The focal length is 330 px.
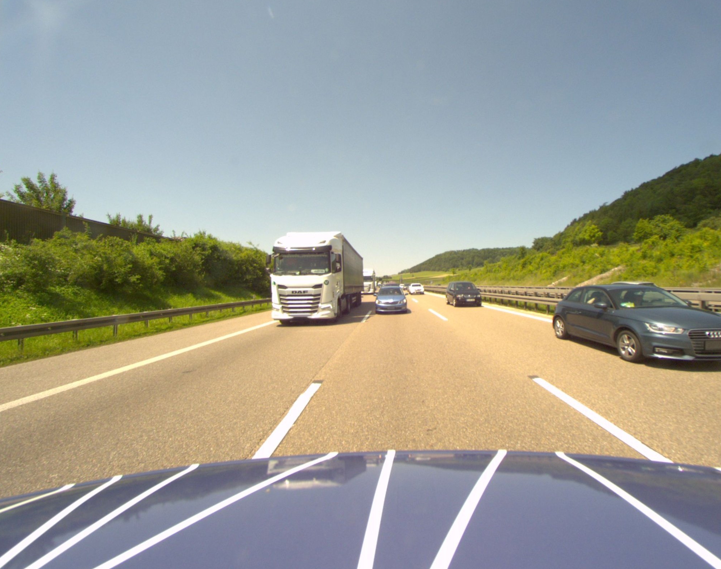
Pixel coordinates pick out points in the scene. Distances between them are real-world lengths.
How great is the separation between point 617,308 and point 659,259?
44671 mm

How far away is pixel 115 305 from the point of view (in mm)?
15928

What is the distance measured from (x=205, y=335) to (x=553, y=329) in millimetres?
11478

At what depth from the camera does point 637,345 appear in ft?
17.7

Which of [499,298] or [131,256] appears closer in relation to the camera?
[131,256]

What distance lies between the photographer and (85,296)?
49.3 feet

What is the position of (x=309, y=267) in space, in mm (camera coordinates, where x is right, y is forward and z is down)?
(-2175, 15175, -773)

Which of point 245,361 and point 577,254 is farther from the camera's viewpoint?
point 577,254

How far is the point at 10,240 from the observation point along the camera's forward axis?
15842 mm

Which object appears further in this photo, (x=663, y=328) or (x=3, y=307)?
(x=3, y=307)

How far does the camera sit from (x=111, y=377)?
6.97 metres

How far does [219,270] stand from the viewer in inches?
1062

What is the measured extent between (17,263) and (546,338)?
57.4 ft

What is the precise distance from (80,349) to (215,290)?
16.4m

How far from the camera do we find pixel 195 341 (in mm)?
10908

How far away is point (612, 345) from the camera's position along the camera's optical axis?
232 inches

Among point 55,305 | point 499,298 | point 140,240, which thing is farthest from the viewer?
point 140,240

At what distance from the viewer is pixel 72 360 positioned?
883 centimetres

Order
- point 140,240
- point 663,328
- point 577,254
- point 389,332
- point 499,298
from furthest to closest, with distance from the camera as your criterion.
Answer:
point 577,254 > point 140,240 > point 499,298 > point 389,332 > point 663,328

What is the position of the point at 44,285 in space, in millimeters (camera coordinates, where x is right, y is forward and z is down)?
(-11113, 12890, 27)

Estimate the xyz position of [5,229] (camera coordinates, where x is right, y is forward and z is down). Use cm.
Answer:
(-1514, 1579, -237)

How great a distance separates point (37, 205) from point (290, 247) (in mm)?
16363

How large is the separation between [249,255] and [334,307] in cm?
2038
